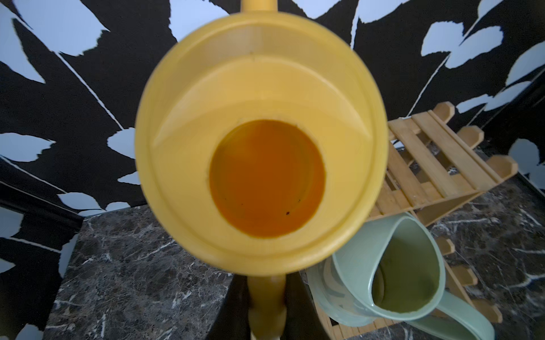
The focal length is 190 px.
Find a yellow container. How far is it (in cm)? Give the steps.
Location: (262, 65)
Edge pixels: (158, 220), (364, 66)
Apparent span = sqrt((364 - 158)**2 + (220 - 66)**2) = 257 px
True span ~ 8.1 cm
Distance from the camera = focal length * true span / apparent span = 190 * 8.1 / 257 = 6.0 cm
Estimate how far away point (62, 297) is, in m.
0.431
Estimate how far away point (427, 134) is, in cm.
22.4
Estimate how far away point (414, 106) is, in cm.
44.5
